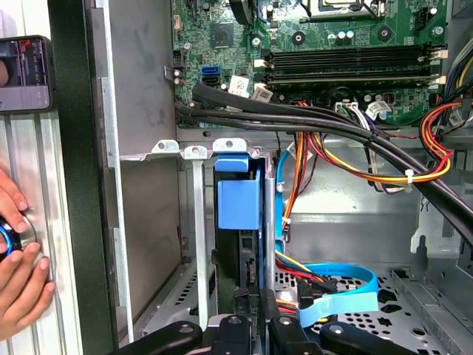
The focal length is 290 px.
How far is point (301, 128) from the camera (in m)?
0.21
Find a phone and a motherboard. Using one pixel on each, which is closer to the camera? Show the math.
Phone: pixel (26, 83), depth ≈ 31.5 cm
Motherboard: pixel (315, 52), depth ≈ 26.1 cm
Comparison: 26.1 < 31.5
Answer: motherboard
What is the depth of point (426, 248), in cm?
23.8
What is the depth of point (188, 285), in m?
0.25
